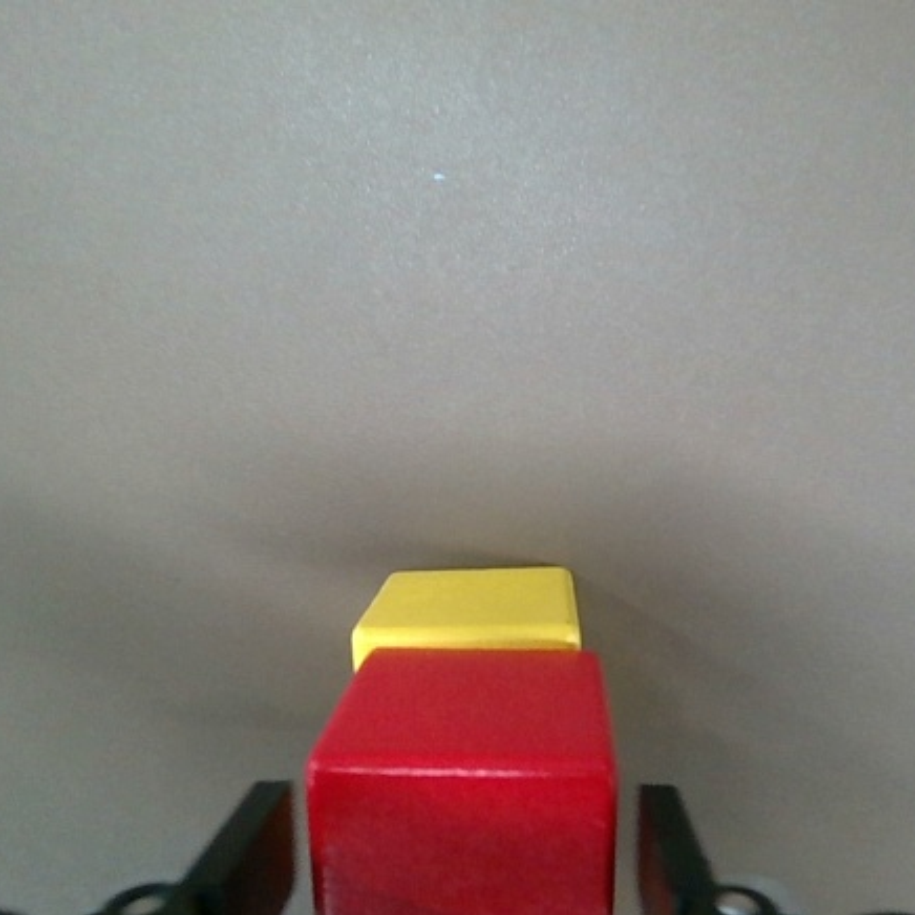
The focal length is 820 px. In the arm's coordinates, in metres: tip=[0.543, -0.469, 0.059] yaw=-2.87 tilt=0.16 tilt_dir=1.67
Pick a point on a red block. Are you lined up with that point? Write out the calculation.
Red block: pixel (460, 764)
Going straight down, the gripper lands at: (465, 820)
Error right in the image ≈ 0.002 m
Error up in the image ≈ 0.029 m
Image right, in the arm's axes = (cos(yaw), sin(yaw)) = (cos(-2.87), sin(-2.87)) = (-0.963, -0.268)
Image up, in the arm's axes = (-sin(yaw), cos(yaw)) = (0.268, -0.963)
Move = error right × image right + error up × image up = 0.002 × (-0.963, -0.268) + 0.029 × (0.268, -0.963) = (0.006, -0.028) m
New position = tip + move = (0.543, -0.469) + (0.006, -0.028) = (0.549, -0.497) m
Distance to move = √(0.006² + (-0.028)²) = 0.029 m
Lined up (within 0.02 m)? 0.029 ≥ 0.02, so no
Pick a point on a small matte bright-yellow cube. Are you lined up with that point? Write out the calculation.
Small matte bright-yellow cube: pixel (517, 607)
Going straight down, the gripper lands at: (465, 820)
Error right in the image ≈ 0.009 m
Error up in the image ≈ 0.033 m
Image right, in the arm's axes = (cos(yaw), sin(yaw)) = (cos(-2.87), sin(-2.87)) = (-0.963, -0.268)
Image up, in the arm's axes = (-sin(yaw), cos(yaw)) = (0.268, -0.963)
Move = error right × image right + error up × image up = 0.009 × (-0.963, -0.268) + 0.033 × (0.268, -0.963) = (0.000, -0.034) m
New position = tip + move = (0.543, -0.469) + (0.000, -0.034) = (0.543, -0.503) m
Distance to move = √(0.000² + (-0.034)²) = 0.034 m
Lined up (within 0.02 m)? 0.034 ≥ 0.02, so no
